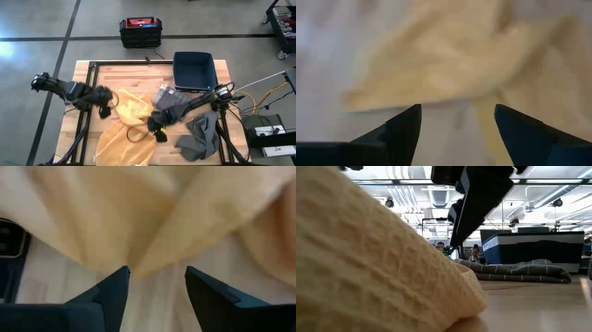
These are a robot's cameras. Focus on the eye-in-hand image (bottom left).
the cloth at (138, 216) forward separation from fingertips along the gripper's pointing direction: 8 centimeters.
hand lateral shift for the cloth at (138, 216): 2 centimeters left.
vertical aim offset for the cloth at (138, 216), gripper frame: 3 centimeters up.
